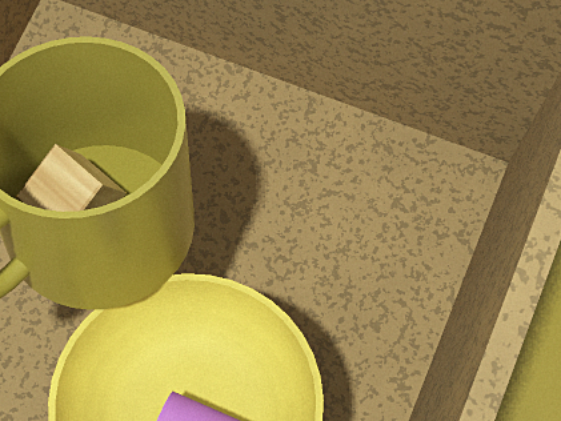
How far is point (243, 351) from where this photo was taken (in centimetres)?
48.2

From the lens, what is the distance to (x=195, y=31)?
60.1 cm

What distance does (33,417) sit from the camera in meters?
0.55

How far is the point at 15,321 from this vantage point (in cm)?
56.6

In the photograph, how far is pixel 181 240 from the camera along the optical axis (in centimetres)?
46.5

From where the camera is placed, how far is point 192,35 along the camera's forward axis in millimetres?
607

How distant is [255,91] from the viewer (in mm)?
613
